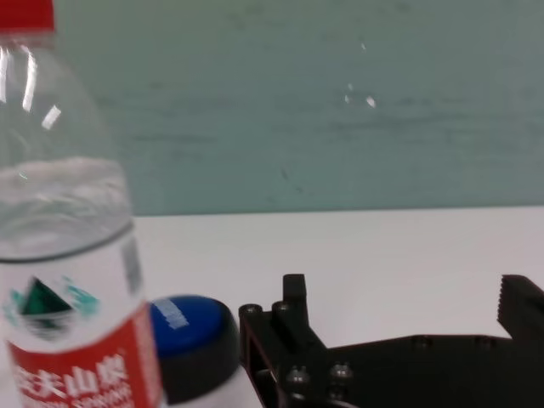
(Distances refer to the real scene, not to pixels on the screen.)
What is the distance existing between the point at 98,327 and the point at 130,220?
0.155 ft

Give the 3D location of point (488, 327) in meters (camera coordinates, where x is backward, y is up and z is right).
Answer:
(-0.370, -0.083, 0.149)

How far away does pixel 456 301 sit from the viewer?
0.406m

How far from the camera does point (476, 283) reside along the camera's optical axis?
1.413 feet

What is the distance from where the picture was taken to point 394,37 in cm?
55.0

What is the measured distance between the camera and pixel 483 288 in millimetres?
422

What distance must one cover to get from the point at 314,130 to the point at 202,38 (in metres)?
0.165

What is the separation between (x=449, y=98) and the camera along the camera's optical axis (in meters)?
0.560

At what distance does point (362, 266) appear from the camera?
0.476m

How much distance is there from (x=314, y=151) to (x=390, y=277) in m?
0.210

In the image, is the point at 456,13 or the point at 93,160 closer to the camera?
the point at 93,160

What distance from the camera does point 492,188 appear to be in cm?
58.3

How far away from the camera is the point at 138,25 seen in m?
0.598

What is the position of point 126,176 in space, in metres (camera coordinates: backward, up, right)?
(-0.666, 0.045, -0.198)

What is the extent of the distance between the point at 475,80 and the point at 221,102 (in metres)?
0.283

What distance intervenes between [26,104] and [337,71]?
42.7cm

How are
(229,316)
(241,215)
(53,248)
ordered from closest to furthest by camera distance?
(53,248), (229,316), (241,215)

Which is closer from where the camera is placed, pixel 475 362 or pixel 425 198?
pixel 475 362

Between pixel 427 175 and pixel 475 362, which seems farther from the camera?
pixel 427 175

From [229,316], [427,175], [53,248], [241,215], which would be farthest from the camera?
[241,215]

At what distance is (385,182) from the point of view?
1.979 ft

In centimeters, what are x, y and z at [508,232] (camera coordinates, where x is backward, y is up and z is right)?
(-52.2, -2.2, 23.0)

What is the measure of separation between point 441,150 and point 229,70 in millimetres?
258
